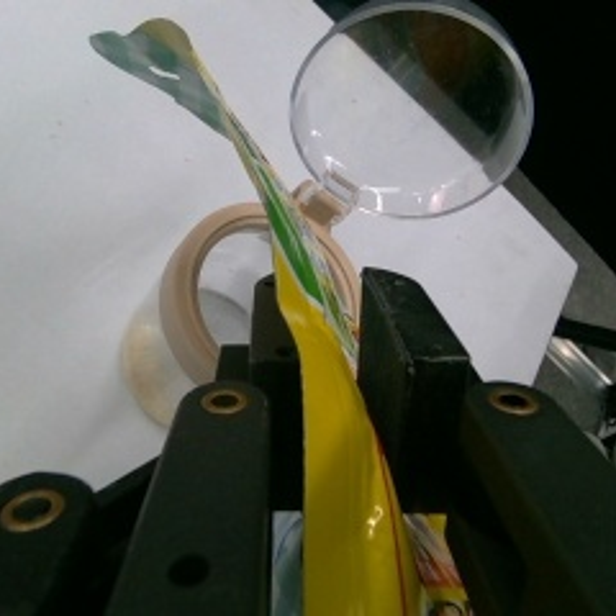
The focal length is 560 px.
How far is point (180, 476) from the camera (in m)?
0.063
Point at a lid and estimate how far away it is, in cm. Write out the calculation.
Position in the image: (411, 88)
Opposite edges: (291, 109), (532, 109)
Apparent size = 532 − 291 = 241 px
True size ≈ 7.8 cm
Depth = focal length × true size ÷ apparent size = 560 × 7.8 ÷ 241 = 18.1 cm
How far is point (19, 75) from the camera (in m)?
0.290
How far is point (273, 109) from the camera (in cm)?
36.1
